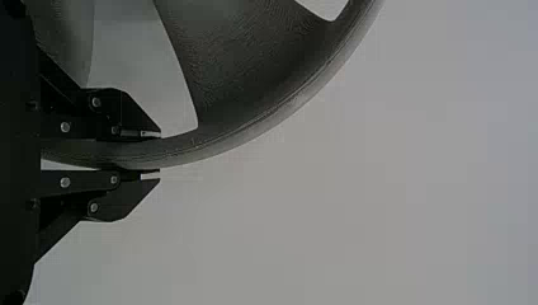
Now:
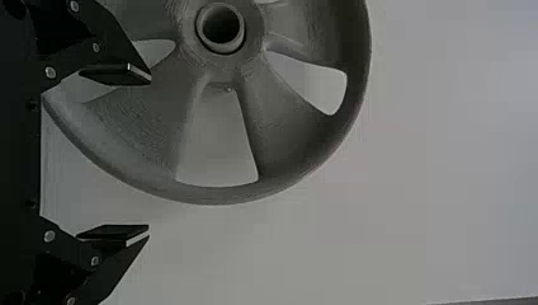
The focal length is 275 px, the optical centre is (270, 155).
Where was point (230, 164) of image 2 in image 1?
[171, 114]
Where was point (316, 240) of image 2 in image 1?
[276, 229]
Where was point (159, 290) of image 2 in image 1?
[68, 262]
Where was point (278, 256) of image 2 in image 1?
[223, 241]
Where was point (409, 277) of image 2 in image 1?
[394, 292]
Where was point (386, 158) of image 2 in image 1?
[389, 131]
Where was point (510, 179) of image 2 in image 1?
out of view
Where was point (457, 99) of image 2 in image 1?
[509, 60]
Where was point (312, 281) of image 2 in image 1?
[265, 279]
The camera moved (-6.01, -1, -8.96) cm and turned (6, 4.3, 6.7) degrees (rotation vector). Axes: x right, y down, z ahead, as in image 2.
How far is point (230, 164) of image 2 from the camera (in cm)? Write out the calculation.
Same point in image 1: (171, 114)
Lens distortion: small
With the camera's turn undone = (171, 114) rotated by (-6, -4.3, -6.7) degrees = (145, 156)
Disparity in x = 145 - 230 = -85 px
Pixels from centre = 145 - 270 = -125 px
Depth = (focal length * move right - pixels from centre * move ahead) / disparity = (275 * (-6.01) - (-125) * (-8.96)) / (-85) = (-1652.75 - 1120) / (-85) = -2772.75 / (-85) = 32.6 cm
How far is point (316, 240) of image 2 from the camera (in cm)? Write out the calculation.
Same point in image 1: (276, 229)
Lens distortion: small
With the camera's turn undone = (276, 229) rotated by (-6, -4.3, -6.7) degrees = (266, 261)
Disparity in x = 266 - 316 = -50 px
Pixels from centre = 266 - 270 = -4 px
Depth = (focal length * move right - pixels from centre * move ahead) / disparity = (275 * (-6.01) - (-4) * (-8.96)) / (-50) = (-1652.75 - 35.84) / (-50) = -1688.59 / (-50) = 33.8 cm
